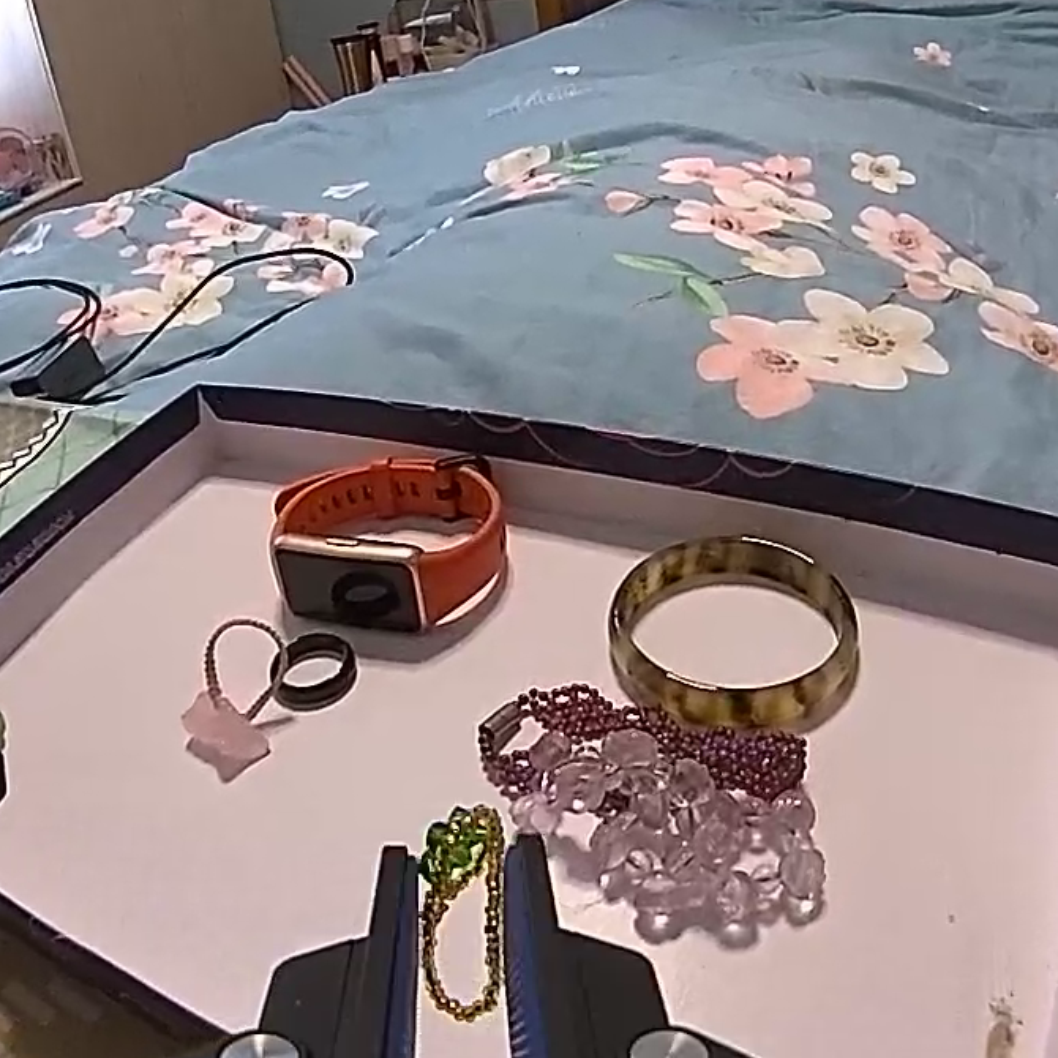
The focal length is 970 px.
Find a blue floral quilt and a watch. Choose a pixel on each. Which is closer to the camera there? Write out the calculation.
Blue floral quilt: pixel (986, 239), depth ≈ 63.9 cm
Watch: pixel (346, 580), depth ≈ 25.0 cm
Compare the depths: 25.0 < 63.9
Closer: watch
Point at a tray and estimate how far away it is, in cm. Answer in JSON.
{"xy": [978, 787], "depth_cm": 18.9}
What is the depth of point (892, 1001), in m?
0.158
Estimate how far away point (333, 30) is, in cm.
241.9
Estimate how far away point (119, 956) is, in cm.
19.2
